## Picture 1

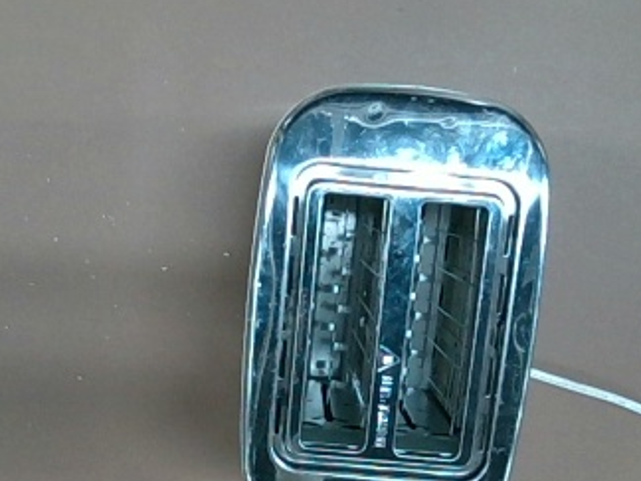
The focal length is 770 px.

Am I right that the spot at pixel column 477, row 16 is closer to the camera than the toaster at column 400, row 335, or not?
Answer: Nope.
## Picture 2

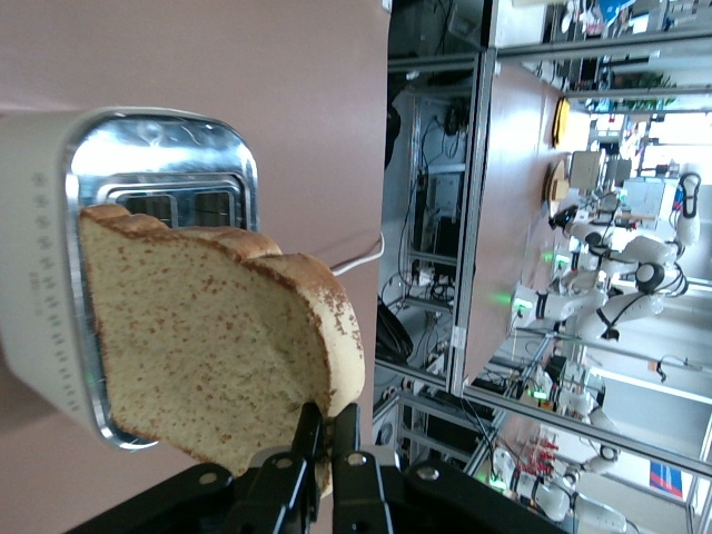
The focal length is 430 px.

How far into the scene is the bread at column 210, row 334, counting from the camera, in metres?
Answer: 0.176 m.
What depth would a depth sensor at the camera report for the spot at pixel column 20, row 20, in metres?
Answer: 0.355 m.
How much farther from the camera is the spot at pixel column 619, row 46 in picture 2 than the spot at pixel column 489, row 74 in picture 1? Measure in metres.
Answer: 0.595 m.
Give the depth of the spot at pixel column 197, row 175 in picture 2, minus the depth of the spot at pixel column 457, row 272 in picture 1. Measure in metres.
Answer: -0.116 m.
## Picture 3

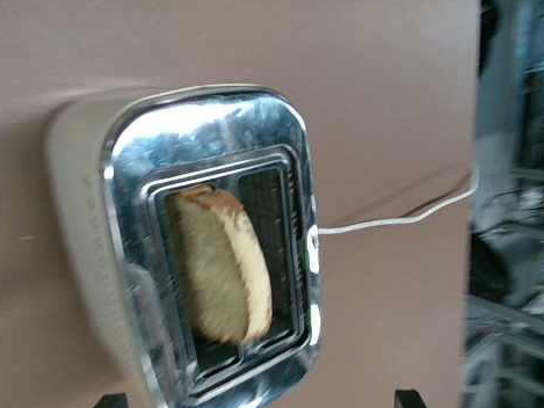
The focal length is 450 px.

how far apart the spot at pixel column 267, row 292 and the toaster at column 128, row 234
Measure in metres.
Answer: 0.088 m.
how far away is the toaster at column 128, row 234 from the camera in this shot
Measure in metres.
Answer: 0.261 m.
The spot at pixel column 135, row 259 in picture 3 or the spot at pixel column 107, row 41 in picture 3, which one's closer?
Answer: The spot at pixel column 135, row 259 in picture 3.
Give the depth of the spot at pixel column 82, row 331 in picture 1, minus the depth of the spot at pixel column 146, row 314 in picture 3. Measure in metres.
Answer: 0.307 m.
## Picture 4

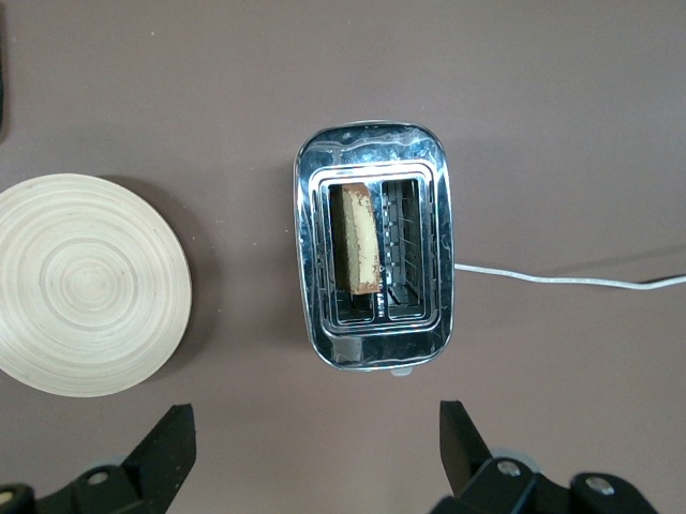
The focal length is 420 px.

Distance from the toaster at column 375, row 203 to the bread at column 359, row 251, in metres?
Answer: 0.061 m.
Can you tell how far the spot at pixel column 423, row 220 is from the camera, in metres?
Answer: 0.408 m.
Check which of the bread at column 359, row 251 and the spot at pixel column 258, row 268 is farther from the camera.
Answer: The spot at pixel column 258, row 268.
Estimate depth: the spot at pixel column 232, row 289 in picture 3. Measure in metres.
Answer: 0.270 m.
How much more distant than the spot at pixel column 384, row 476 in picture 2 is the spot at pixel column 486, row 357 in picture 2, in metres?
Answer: 1.715 m.
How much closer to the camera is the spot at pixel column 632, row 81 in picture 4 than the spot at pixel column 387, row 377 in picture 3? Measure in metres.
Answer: 0.178 m.
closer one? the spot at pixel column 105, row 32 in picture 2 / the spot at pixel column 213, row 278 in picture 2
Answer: The spot at pixel column 213, row 278 in picture 2.
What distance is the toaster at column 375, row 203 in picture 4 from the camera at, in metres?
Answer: 0.400 m.
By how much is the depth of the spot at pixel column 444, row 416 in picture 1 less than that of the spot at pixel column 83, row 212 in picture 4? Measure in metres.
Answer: 0.115 m.
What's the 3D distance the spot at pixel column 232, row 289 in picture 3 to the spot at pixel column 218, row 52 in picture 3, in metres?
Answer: 0.289 m.
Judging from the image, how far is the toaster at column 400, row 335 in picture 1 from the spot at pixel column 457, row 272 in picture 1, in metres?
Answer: 0.049 m.
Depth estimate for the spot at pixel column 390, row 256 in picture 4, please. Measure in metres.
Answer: 0.444 m.
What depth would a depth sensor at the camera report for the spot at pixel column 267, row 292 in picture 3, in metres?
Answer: 0.271 m.
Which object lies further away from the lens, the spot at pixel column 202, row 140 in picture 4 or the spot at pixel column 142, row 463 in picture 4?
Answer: The spot at pixel column 202, row 140 in picture 4.
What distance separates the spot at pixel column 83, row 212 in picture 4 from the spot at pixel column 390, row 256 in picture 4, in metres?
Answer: 0.415 m.
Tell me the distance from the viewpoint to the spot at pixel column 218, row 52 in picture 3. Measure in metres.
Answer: 0.471 m.
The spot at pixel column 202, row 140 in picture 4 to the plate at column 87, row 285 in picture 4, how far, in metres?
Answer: 0.253 m.
